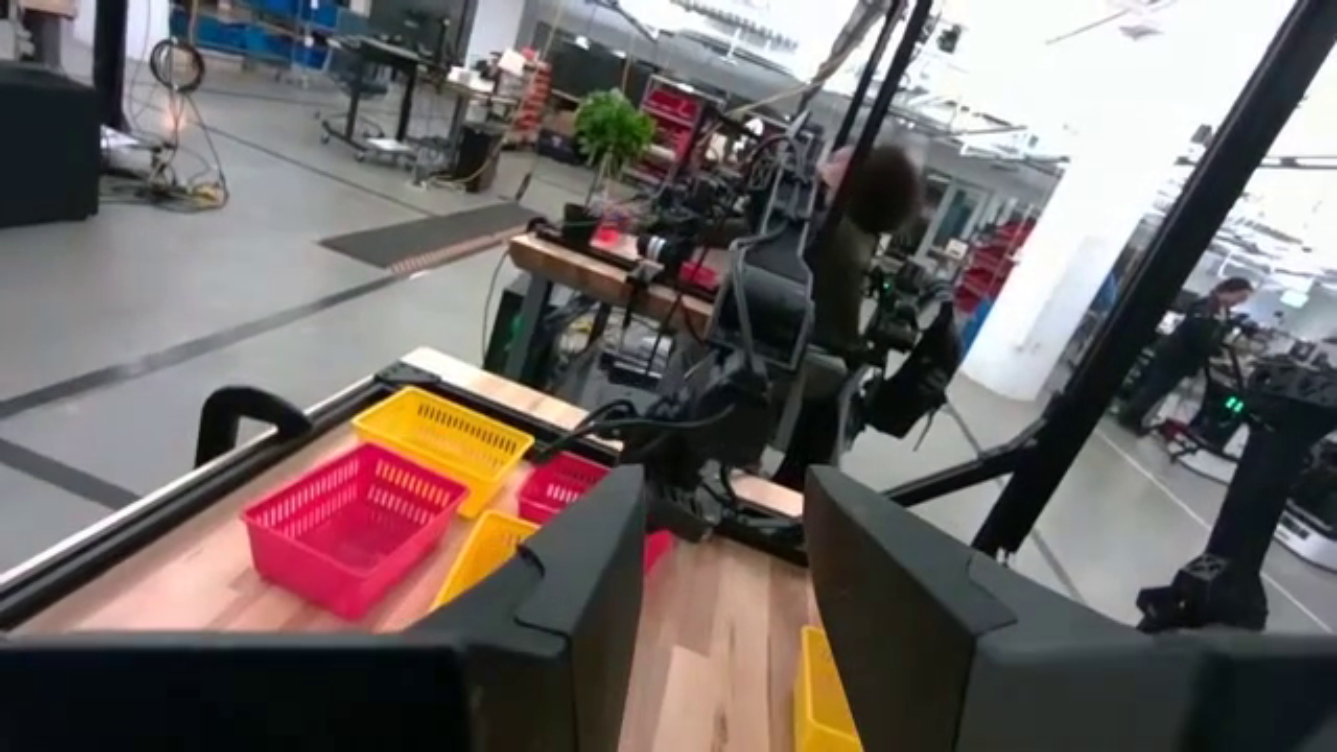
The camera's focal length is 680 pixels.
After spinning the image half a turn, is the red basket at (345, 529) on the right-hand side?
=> Yes
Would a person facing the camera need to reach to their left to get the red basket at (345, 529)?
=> No
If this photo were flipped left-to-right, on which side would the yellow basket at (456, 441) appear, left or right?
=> Right
